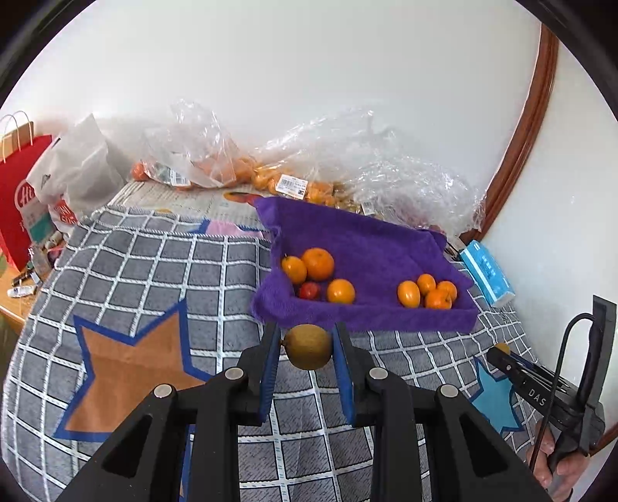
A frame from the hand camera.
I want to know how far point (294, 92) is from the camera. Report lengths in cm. Close to 38.6 centimeters.
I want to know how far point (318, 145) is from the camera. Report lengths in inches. That's 16.2 inches.
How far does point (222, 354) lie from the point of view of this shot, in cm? It's 19.0 centimeters away.
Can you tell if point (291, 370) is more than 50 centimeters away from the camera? No
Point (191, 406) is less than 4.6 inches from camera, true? Yes
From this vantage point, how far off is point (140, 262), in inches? Close to 9.0 inches.
